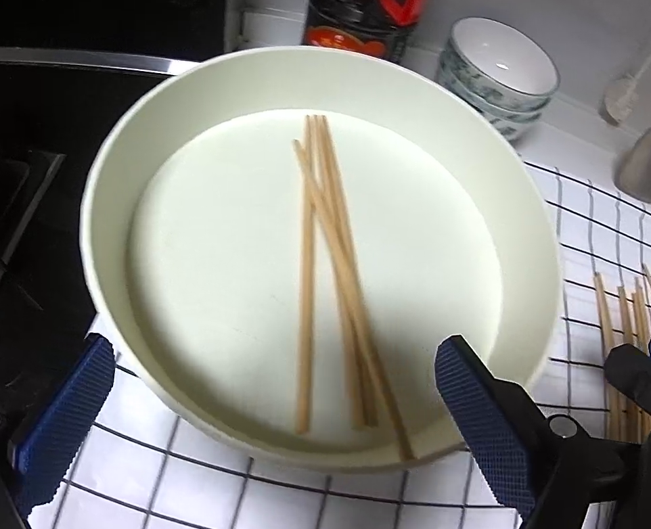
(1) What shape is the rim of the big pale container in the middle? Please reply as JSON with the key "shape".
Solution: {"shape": "round"}
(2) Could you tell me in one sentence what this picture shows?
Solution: A pale round pan with several wooden chopsticks lying in it sits on a white surface with a dark grid pattern, with two dark blue-padded gripper fingers in front and stacked bowls behind.
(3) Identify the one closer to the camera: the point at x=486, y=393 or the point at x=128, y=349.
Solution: The point at x=486, y=393
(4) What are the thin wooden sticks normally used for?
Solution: Picking up food
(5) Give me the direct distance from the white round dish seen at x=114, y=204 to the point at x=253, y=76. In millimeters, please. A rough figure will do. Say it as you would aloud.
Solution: One hundred forty-eight millimetres
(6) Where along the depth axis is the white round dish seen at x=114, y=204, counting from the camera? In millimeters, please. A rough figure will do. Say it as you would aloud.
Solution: Two hundred twenty-five millimetres
